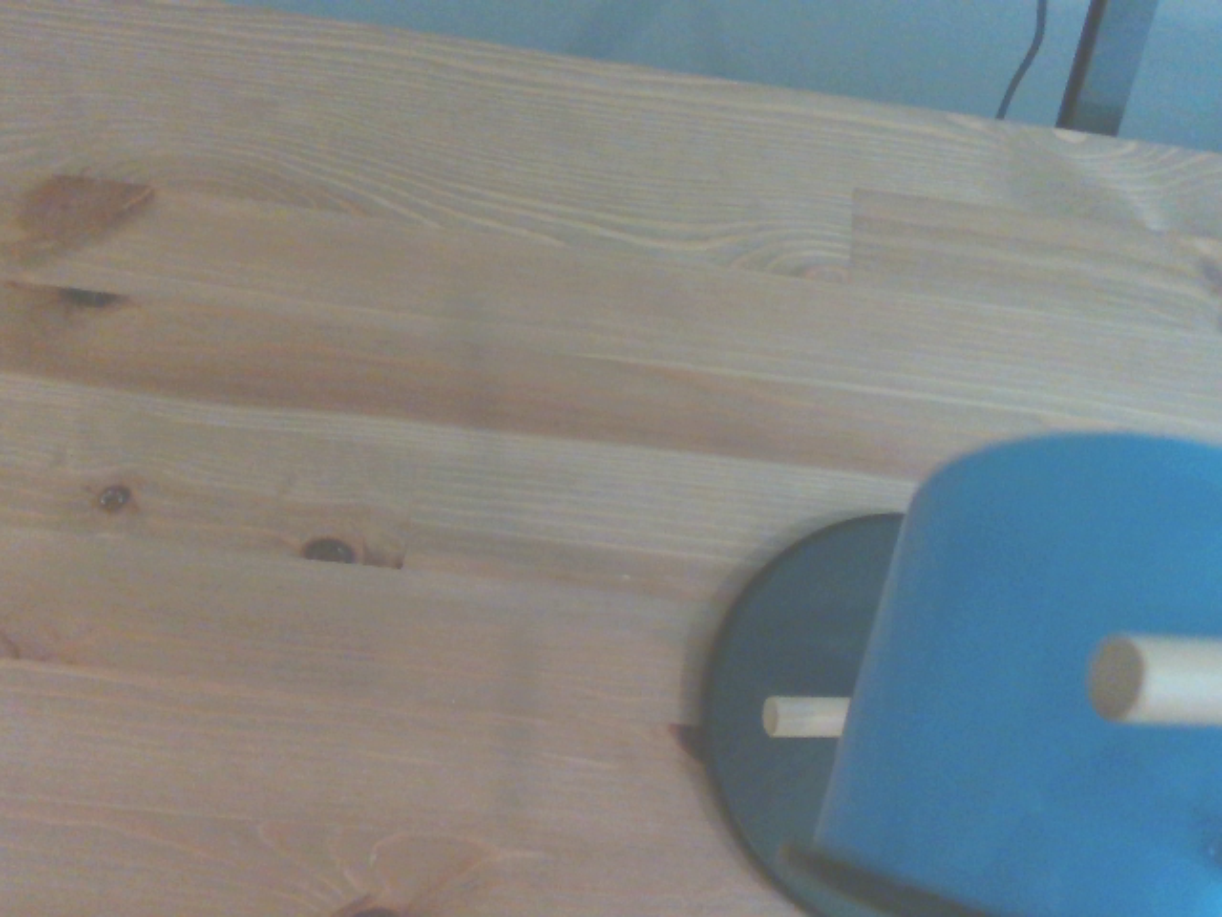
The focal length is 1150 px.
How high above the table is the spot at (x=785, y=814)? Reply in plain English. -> Its height is 0.6 inches.
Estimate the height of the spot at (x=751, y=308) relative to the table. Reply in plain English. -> It's 0.0 inches up.
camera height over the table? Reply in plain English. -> It's 17.0 inches up.
